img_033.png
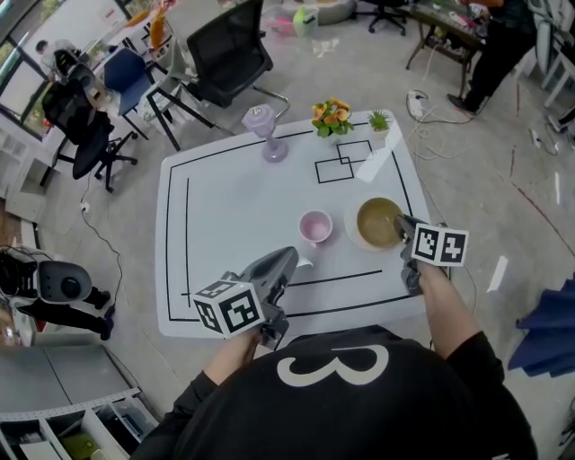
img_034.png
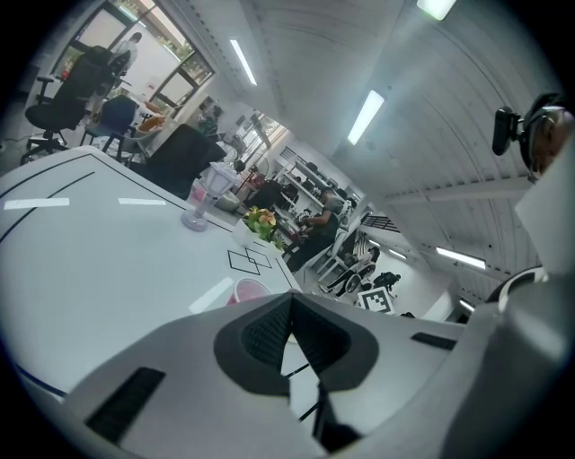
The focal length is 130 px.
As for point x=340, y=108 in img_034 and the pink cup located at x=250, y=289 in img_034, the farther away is point x=340, y=108 in img_034.
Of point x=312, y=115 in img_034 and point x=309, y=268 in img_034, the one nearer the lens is point x=312, y=115 in img_034.
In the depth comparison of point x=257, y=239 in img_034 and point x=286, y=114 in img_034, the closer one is point x=257, y=239 in img_034.
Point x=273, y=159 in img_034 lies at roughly 13.2 ft from the camera.
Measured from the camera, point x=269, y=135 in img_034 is 13.1 ft away.
